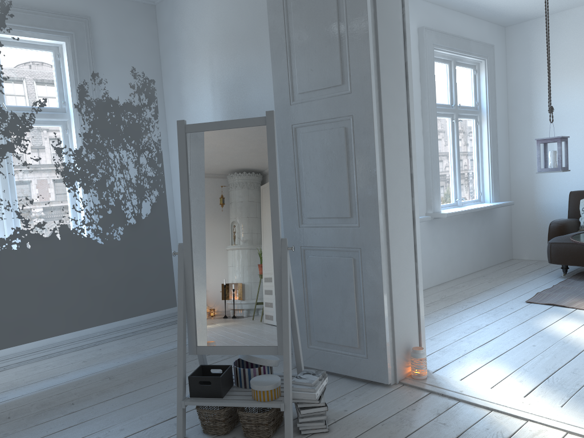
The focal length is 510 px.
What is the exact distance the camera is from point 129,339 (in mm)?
4033

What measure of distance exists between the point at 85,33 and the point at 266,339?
290 centimetres

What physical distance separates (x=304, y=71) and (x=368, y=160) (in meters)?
0.66

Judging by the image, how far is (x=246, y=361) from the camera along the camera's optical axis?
262cm

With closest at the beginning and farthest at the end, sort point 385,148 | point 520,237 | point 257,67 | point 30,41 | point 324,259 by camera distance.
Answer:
point 385,148, point 324,259, point 257,67, point 30,41, point 520,237

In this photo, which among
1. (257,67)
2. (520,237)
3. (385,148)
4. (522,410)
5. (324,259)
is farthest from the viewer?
(520,237)

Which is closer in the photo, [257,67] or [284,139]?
[284,139]

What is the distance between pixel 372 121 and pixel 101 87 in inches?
95.0

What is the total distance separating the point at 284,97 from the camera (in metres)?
2.97

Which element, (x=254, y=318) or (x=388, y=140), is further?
(x=388, y=140)

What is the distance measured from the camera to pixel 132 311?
3638 mm

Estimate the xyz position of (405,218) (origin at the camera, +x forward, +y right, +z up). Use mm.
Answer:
(2833, 637, 54)

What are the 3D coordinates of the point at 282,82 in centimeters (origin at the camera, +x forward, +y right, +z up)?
(297, -6, 86)

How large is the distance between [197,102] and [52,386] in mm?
2268

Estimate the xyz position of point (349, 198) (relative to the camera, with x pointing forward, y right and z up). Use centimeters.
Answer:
(278, 32, 16)

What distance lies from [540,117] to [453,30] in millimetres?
1555

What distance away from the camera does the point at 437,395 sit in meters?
2.63

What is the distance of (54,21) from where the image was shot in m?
3.72

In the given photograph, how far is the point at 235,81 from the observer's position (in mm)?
3594

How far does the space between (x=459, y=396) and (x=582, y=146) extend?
13.8 ft

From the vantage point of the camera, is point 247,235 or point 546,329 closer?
point 247,235

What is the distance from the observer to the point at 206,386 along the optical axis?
2.37 m

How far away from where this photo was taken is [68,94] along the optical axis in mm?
3878
